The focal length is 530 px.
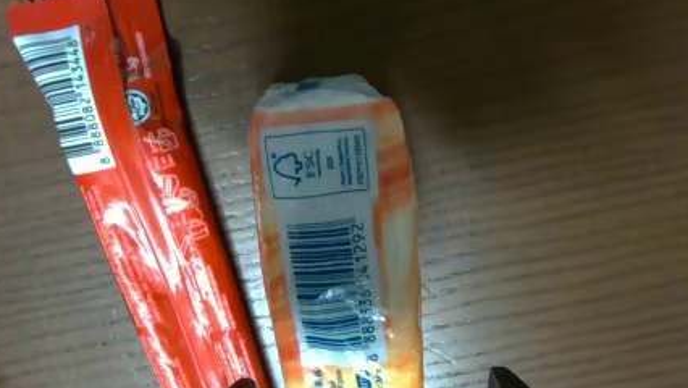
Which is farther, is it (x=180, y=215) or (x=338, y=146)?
(x=180, y=215)

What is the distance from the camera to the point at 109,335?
0.497ft

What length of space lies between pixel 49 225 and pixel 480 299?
0.397ft

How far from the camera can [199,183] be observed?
0.133 m

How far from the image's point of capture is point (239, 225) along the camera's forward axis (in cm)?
14.3

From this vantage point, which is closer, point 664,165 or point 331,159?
point 331,159

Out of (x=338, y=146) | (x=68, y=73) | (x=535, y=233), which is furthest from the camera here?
(x=535, y=233)

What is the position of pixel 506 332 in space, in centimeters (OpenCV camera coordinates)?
(4.8, 4.1, 15.2)

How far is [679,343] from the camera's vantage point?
0.153 metres

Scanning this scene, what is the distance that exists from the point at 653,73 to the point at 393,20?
68mm

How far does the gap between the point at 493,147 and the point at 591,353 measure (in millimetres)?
73

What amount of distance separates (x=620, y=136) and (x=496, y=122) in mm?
34

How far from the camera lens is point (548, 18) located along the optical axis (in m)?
0.129

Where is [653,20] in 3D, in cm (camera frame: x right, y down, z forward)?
(7.7, -4.3, 12.9)

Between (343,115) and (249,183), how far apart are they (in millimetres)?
64

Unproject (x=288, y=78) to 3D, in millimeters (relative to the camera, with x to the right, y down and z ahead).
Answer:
(-14, -29, 133)

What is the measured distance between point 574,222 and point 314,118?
0.309 ft

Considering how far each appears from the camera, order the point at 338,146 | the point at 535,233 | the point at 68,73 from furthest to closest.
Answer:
1. the point at 535,233
2. the point at 68,73
3. the point at 338,146

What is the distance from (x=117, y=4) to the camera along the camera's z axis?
4.82 inches

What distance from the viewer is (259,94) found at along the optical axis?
0.134 m

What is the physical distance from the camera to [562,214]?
14.2cm

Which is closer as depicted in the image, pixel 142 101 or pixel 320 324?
pixel 320 324

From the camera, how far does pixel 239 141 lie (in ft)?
0.449
